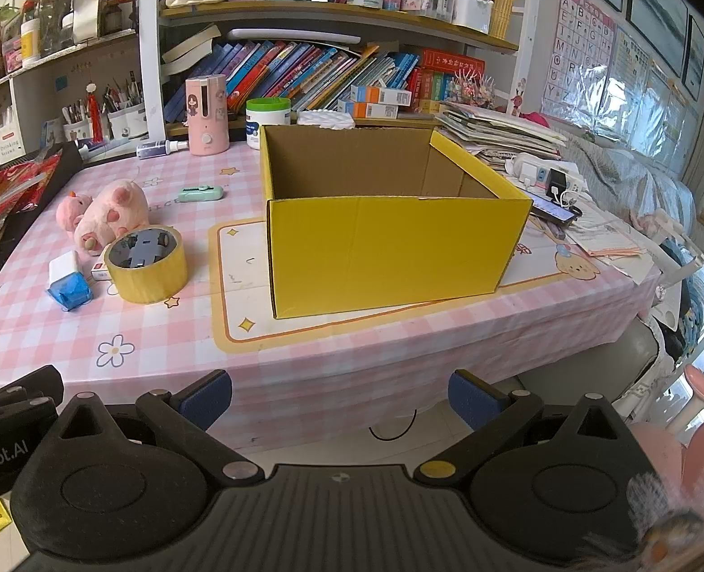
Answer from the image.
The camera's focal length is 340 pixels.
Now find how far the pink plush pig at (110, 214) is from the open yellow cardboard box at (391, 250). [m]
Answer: Just about 0.328m.
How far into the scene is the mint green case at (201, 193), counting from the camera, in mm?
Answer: The mint green case at (201, 193) sits about 450mm away.
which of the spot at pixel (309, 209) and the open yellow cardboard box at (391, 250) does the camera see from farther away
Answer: That would be the open yellow cardboard box at (391, 250).
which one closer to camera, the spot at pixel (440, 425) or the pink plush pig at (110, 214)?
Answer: Looks like the pink plush pig at (110, 214).
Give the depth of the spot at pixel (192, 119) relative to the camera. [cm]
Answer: Estimated at 55.4cm.
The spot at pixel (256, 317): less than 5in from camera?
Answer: No
